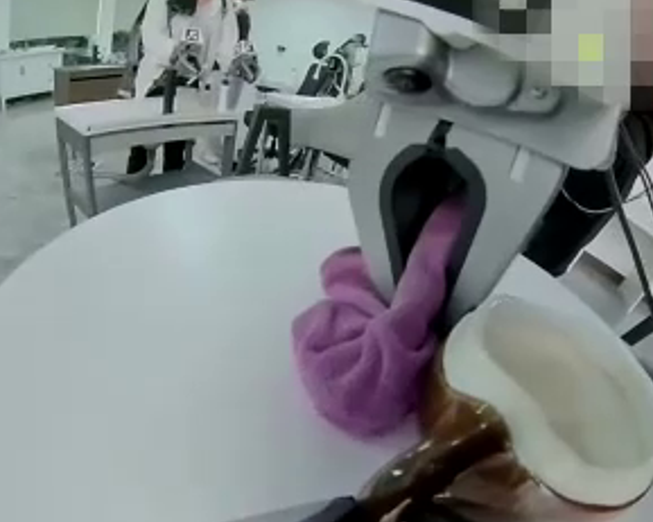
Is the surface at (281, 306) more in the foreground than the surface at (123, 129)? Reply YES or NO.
YES
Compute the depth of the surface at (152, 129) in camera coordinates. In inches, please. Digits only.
48.6
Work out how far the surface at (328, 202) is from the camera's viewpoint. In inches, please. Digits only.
14.8
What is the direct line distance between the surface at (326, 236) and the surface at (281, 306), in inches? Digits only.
4.1
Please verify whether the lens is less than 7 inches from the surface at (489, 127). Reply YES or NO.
YES
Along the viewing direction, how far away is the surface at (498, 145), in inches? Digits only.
5.1
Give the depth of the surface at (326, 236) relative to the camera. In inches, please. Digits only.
12.6
